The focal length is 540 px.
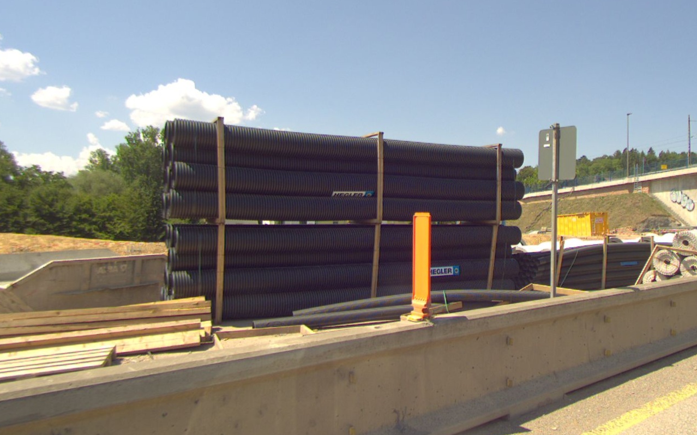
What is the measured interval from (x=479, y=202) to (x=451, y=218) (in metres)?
0.60

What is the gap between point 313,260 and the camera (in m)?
8.39

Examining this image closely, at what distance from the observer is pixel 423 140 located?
894cm

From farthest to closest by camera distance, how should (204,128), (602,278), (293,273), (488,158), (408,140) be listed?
(602,278) > (488,158) > (408,140) > (293,273) > (204,128)

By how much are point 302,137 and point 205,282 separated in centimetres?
239

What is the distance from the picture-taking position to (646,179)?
6491 centimetres

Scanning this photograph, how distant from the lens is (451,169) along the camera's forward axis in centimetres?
932

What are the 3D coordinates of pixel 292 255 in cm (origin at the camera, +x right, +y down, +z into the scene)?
(-84, 56, 823)

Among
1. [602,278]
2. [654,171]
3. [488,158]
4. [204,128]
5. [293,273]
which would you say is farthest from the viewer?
[654,171]

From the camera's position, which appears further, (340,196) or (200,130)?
(340,196)

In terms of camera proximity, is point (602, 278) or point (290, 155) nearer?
point (290, 155)

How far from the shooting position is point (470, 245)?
31.4ft

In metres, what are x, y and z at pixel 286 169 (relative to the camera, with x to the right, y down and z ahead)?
(-0.89, -0.67, 7.91)

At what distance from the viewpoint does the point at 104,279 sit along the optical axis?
10184mm

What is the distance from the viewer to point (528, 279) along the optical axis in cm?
1030

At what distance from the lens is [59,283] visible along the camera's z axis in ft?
31.1

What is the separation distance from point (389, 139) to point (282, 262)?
97.5 inches

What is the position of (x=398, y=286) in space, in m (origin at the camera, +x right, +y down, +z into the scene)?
(0.82, 1.08, 8.82)

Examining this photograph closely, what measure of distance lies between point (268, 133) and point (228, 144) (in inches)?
22.8

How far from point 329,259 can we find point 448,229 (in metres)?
2.19

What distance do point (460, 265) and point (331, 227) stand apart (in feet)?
7.84

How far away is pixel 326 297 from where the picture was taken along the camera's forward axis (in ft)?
27.2
